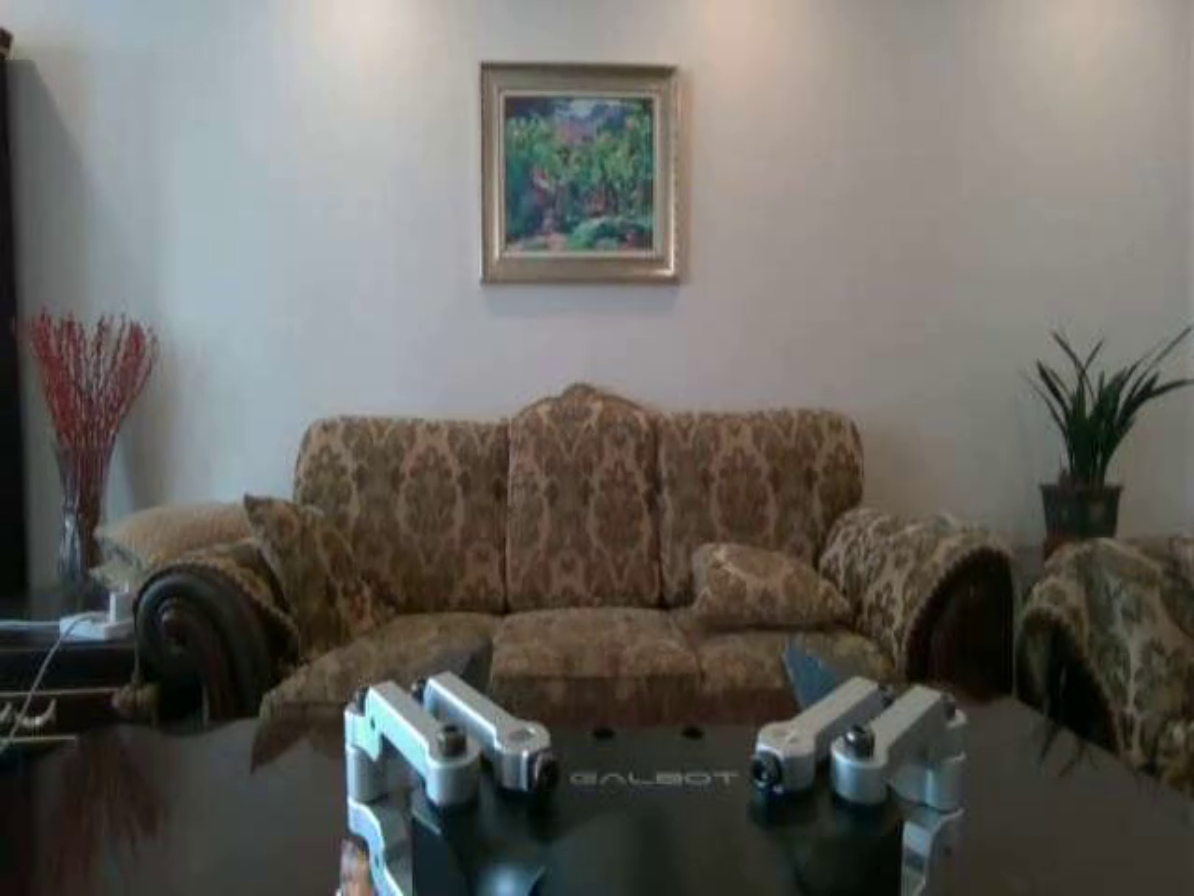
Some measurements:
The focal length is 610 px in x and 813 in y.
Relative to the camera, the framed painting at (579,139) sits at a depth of 8 feet.
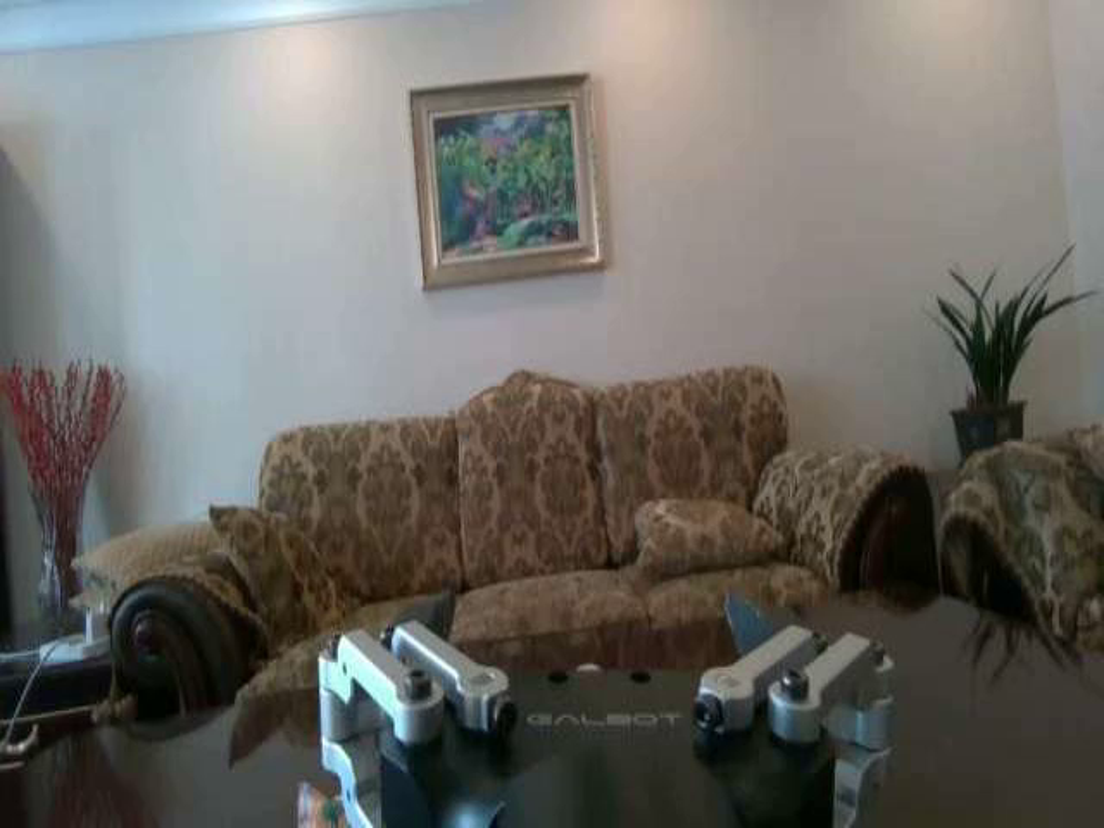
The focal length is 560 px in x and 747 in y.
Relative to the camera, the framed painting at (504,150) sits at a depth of 8 feet.
